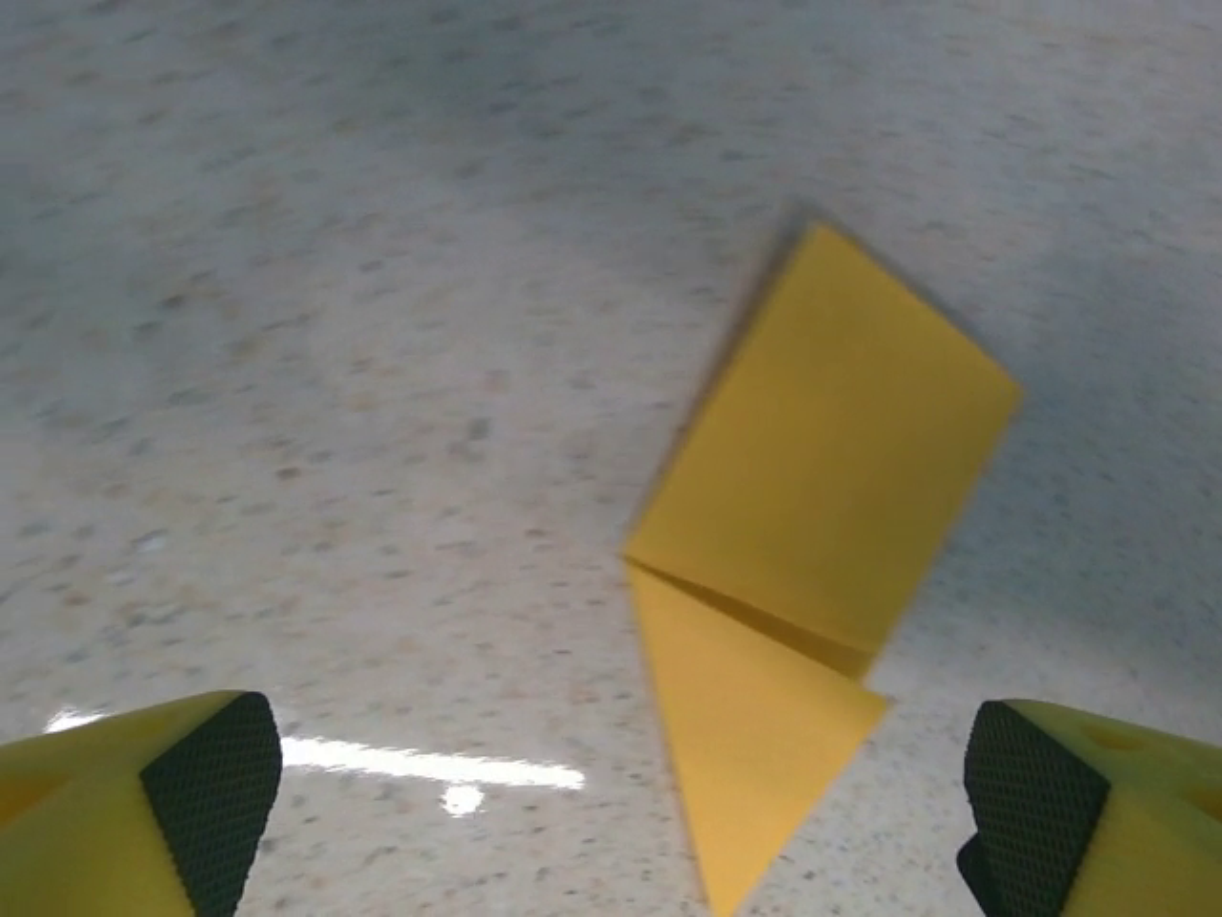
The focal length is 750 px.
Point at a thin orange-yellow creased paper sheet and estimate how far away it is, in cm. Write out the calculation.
Pixel: (812, 491)
Edges: (675, 770), (931, 309)
Apparent size = sqrt((931 - 675)**2 + (770 - 309)**2) = 527 px
Actual size ~ 15.3 cm
Distance = focal length * actual size / apparent size = 750 * 15.3 / 527 = 21.8 cm
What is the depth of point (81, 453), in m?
0.14
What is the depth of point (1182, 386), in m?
0.29
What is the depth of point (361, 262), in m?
0.15
